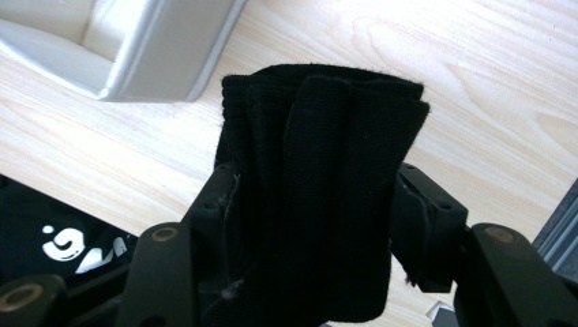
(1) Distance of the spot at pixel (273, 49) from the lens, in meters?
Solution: Maybe 0.245 meters.
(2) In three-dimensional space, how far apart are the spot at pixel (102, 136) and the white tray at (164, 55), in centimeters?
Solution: About 13.8 centimeters apart.
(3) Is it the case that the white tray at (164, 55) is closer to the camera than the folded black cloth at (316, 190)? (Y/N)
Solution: N
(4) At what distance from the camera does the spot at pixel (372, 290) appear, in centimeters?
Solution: Somewhere near 9.6 centimeters.
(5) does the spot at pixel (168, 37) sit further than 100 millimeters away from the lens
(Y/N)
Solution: Y
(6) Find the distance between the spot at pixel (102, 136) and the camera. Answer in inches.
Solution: The camera is 10.6 inches from the spot at pixel (102, 136).
